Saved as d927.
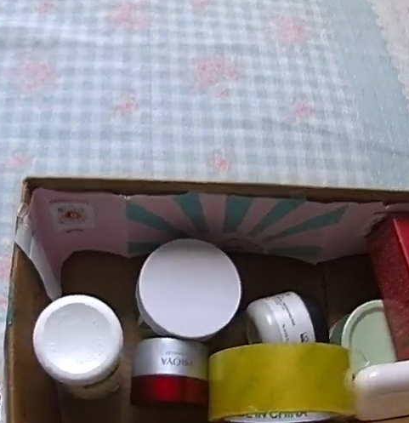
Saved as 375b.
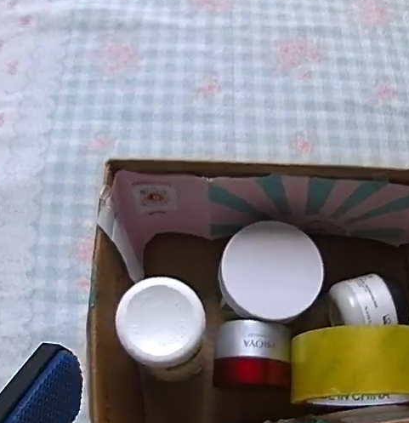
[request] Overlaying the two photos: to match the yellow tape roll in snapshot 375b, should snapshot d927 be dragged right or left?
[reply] right
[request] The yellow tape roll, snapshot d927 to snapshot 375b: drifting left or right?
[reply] right
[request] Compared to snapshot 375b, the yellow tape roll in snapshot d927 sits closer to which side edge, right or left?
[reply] left
